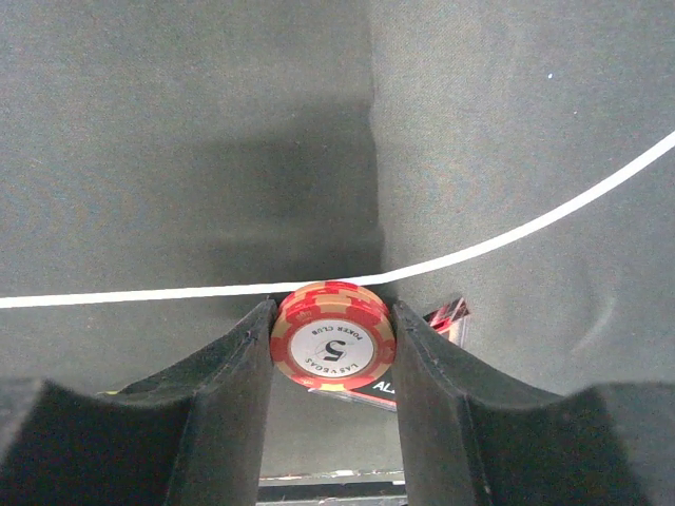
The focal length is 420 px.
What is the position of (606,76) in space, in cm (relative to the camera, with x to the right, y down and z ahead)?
(7.2, -4.8, 10.9)

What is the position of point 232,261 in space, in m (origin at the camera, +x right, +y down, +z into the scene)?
(-0.035, 0.002, 0.139)

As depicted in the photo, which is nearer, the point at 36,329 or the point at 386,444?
the point at 36,329

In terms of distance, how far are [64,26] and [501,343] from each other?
0.174 metres

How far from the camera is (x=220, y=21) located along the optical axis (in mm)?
98

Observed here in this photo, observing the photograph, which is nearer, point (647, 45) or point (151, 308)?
point (647, 45)

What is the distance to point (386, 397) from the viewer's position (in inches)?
6.74

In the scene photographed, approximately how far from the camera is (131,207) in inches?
4.94

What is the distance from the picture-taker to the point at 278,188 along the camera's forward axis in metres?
0.124

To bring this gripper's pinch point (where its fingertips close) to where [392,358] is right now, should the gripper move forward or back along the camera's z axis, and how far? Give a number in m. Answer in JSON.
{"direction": "back", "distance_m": 0.041}

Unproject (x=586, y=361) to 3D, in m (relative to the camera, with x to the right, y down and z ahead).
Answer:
(0.107, 0.045, 0.176)

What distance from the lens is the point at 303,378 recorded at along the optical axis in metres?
0.135

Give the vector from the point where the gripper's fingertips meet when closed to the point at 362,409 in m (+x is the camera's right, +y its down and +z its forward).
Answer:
(0.013, 0.050, 0.041)

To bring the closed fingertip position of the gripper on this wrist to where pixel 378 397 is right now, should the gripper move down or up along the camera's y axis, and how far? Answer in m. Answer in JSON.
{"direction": "down", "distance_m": 0.039}

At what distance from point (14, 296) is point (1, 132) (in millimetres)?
62

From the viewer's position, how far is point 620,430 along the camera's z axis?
32 millimetres

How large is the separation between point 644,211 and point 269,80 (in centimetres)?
12.5

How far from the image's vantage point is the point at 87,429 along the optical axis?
0.115ft

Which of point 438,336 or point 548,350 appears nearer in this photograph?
point 438,336

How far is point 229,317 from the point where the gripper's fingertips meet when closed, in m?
0.039

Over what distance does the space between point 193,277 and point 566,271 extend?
0.432 feet

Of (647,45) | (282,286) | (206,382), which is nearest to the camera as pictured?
(206,382)

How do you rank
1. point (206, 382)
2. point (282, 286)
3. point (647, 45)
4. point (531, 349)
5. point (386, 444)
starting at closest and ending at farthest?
point (206, 382) < point (647, 45) < point (282, 286) < point (531, 349) < point (386, 444)

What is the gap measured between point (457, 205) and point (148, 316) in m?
0.116

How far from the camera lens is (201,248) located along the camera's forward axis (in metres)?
0.135

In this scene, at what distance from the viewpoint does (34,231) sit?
12.9 centimetres
